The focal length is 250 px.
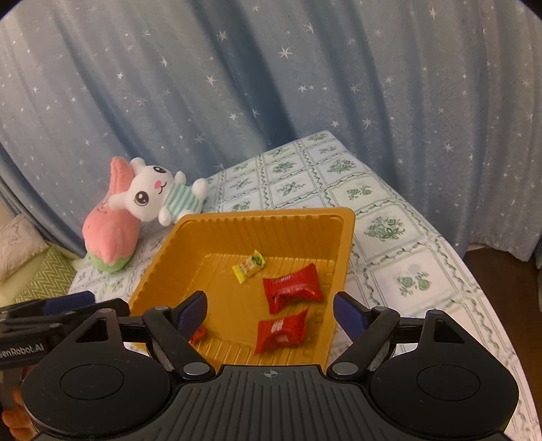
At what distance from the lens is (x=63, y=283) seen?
968mm

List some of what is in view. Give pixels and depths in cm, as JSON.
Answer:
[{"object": "white bunny plush", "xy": [159, 196], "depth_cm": 45.3}, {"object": "small yellow candy", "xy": [248, 266], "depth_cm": 34.2}, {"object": "orange plastic tray", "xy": [271, 221], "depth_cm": 31.6}, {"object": "pink star plush", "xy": [110, 231], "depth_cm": 42.5}]

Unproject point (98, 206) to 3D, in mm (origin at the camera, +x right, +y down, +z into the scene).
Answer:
(-383, -63, 471)

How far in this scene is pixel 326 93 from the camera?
1.812 ft

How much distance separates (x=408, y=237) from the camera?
288 mm

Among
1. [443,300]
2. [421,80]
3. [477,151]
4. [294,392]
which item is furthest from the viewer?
[477,151]

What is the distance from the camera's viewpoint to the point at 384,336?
0.072 meters

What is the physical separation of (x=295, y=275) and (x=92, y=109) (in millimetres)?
865

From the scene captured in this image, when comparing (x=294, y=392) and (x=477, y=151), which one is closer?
(x=294, y=392)

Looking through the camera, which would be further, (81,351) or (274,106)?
(274,106)

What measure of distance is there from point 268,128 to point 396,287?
0.529 m

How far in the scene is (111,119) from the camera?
691 millimetres

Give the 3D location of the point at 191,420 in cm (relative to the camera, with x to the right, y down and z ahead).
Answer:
(-1.6, 3.7, 3.9)

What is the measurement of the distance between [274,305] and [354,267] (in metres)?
0.107

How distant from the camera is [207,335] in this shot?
0.303 m

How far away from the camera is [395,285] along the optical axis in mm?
257

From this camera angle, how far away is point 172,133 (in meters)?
0.672

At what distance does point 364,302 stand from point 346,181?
0.221 meters
